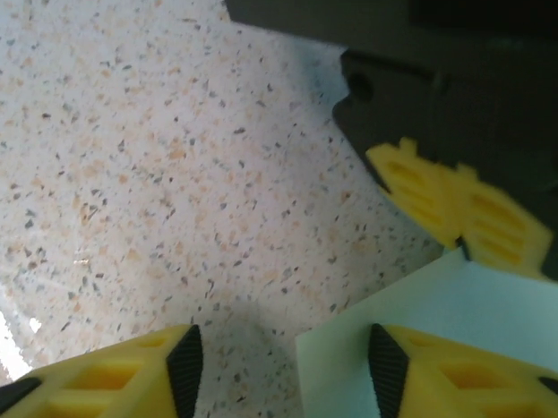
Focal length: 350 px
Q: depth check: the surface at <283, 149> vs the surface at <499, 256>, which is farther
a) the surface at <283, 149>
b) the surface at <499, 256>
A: a
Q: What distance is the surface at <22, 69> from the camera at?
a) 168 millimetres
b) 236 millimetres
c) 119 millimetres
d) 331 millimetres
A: c
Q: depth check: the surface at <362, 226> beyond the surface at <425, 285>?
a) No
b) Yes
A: b
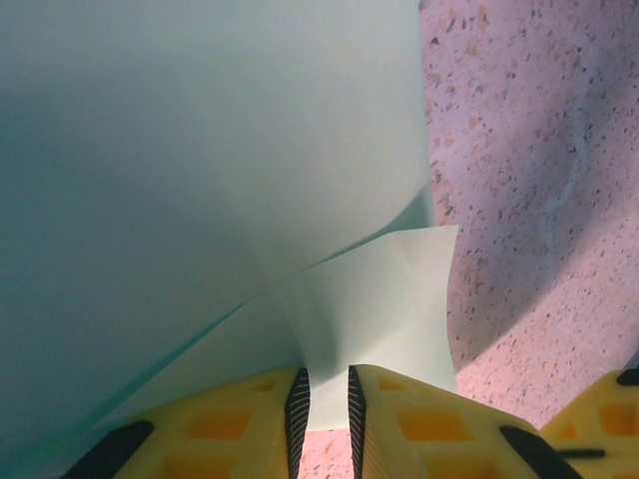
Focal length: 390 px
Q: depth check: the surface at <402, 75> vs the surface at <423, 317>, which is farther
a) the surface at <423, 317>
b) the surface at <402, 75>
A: a
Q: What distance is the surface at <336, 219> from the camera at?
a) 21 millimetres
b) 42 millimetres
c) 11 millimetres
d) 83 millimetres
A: d
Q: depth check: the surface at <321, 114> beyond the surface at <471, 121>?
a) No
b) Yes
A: a
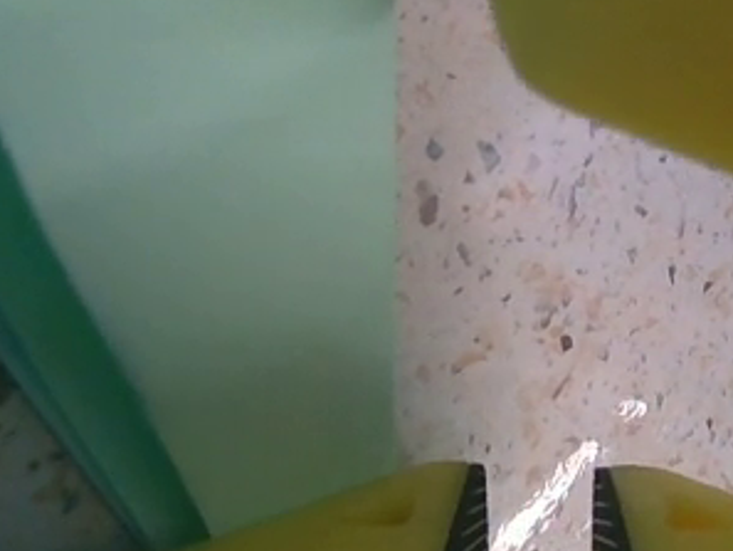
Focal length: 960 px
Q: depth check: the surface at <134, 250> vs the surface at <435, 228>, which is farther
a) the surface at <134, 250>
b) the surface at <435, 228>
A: b
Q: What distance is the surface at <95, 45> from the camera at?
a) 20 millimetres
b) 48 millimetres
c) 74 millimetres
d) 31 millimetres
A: c
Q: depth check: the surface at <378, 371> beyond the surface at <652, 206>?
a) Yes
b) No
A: b
